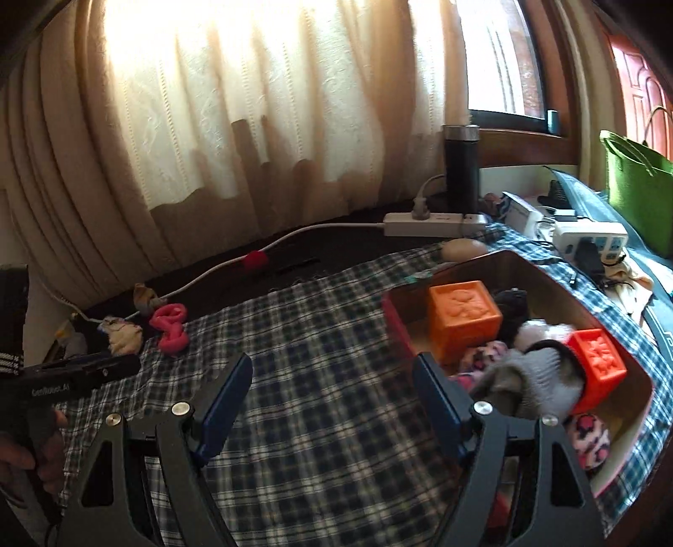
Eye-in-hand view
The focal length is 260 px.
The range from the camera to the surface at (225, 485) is 16 cm.
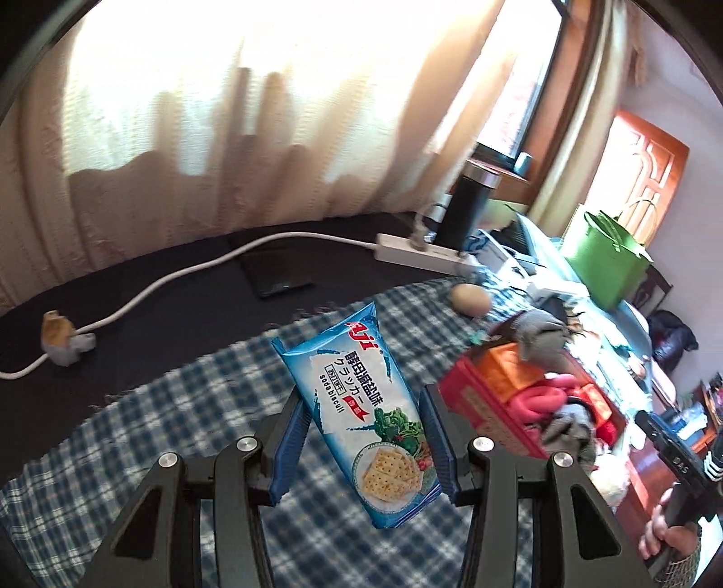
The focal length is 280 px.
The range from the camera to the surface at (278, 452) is 7 cm.
